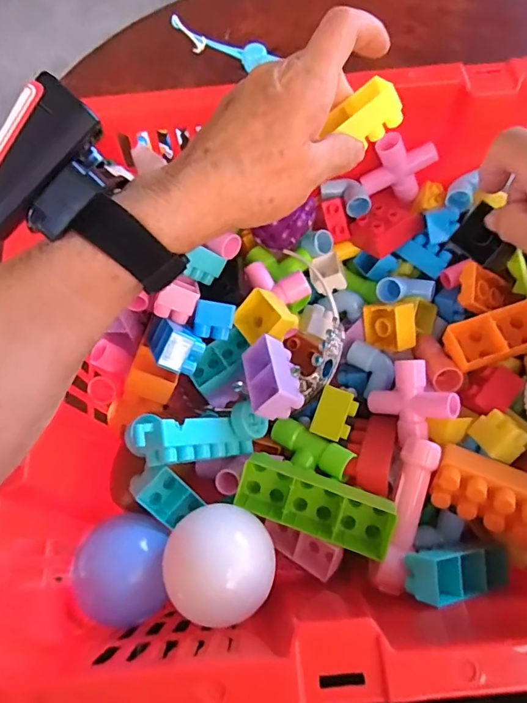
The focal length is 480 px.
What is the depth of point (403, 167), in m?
0.357
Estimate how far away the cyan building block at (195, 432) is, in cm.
27.3
